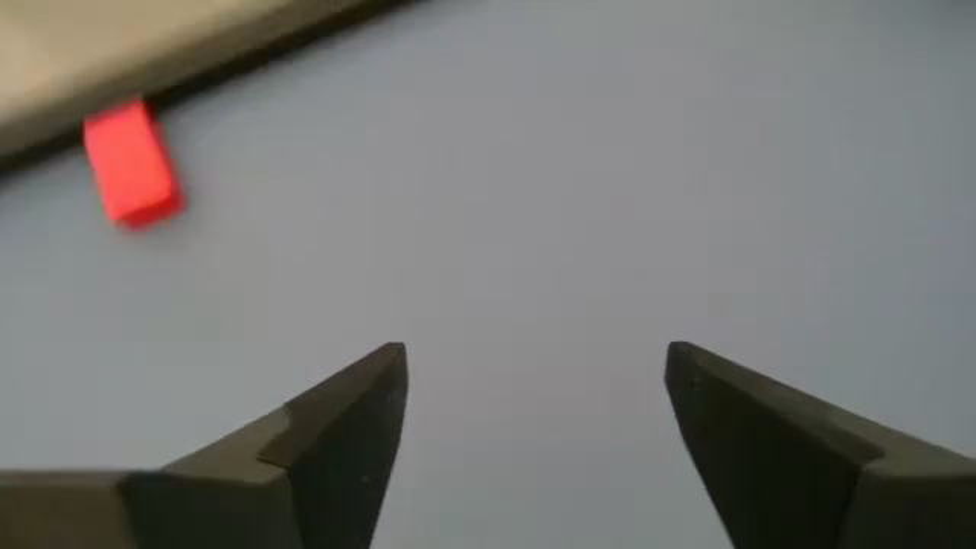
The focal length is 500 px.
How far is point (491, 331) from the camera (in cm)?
21.7
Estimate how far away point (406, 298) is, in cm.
22.0
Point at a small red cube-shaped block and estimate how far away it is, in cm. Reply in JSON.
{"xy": [124, 142], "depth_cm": 23.7}
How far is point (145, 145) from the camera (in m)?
0.24
